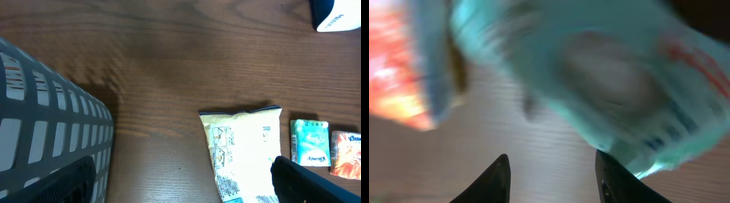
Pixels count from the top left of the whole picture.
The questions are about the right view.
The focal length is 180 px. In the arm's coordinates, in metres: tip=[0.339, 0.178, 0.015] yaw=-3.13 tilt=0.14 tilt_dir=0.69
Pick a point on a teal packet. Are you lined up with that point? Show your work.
Teal packet: at (612, 84)
Going straight down, the gripper lands at: (552, 134)
Offset right in the picture ≈ 0.030 m
Offset up in the picture ≈ 0.038 m
Picture right, in the arm's axes = (cos(yaw), sin(yaw)) = (cos(-3.13), sin(-3.13)) = (-1.000, -0.012)
Picture up, in the arm's axes = (-sin(yaw), cos(yaw)) = (0.012, -1.000)
Move = offset right × picture right + offset up × picture up = 0.030 × (-1.000, -0.012) + 0.038 × (0.012, -1.000) = (-0.030, -0.038) m
New position = tip + move = (0.339, 0.178) + (-0.030, -0.038) = (0.309, 0.140) m
Distance to move = √((-0.030)² + (-0.038)²) = 0.048 m
Lined up (within 0.02 m)? 0.048 ≥ 0.02, so no
